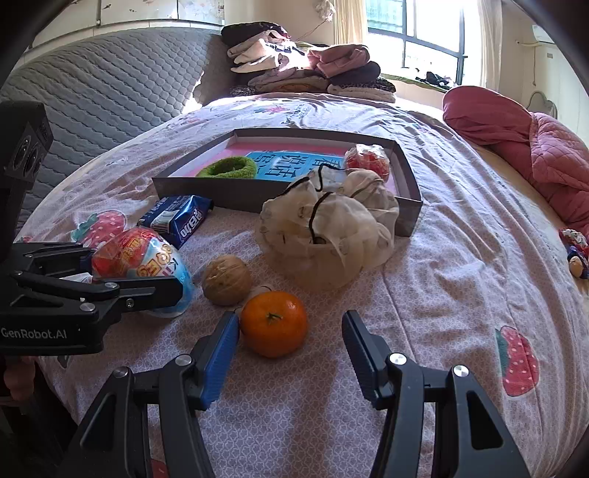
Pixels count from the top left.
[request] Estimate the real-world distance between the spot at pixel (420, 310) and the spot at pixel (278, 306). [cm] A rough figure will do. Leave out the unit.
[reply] 10
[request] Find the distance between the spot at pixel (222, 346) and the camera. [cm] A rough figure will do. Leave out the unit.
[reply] 9
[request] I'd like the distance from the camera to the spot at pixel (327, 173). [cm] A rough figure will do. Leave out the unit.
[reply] 15
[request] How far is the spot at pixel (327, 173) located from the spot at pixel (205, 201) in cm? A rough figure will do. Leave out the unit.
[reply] 12
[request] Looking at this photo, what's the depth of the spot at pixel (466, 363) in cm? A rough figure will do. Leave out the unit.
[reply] 10
